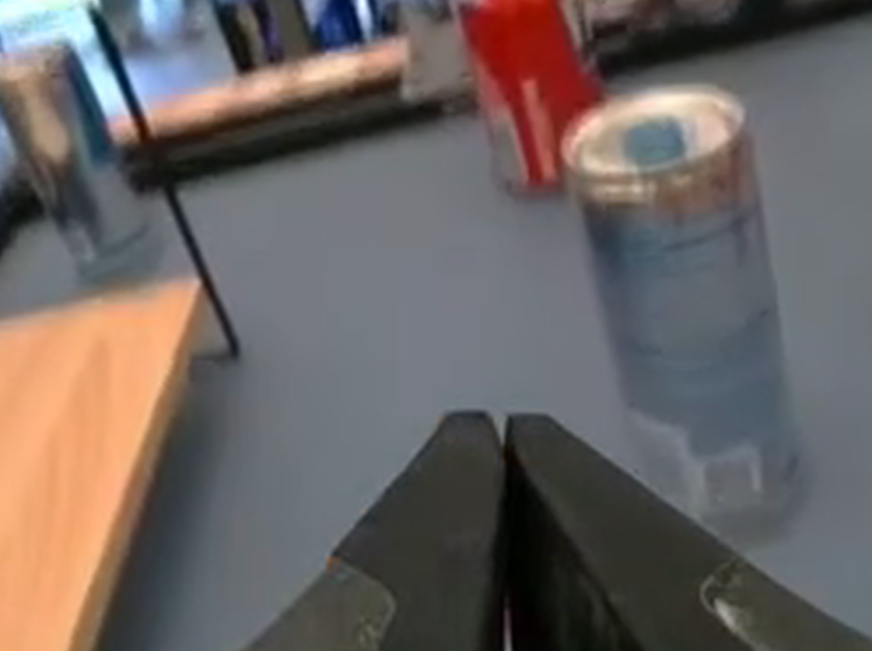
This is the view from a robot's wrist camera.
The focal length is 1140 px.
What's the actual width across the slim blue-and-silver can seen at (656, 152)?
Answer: 51 millimetres
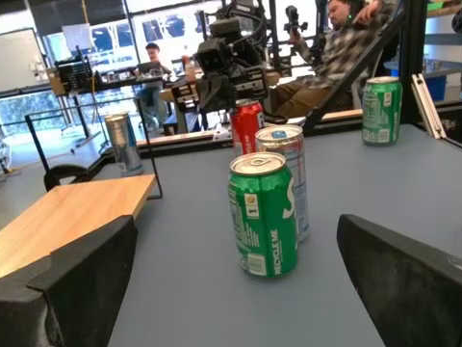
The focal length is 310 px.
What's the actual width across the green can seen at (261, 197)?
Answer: 62 millimetres
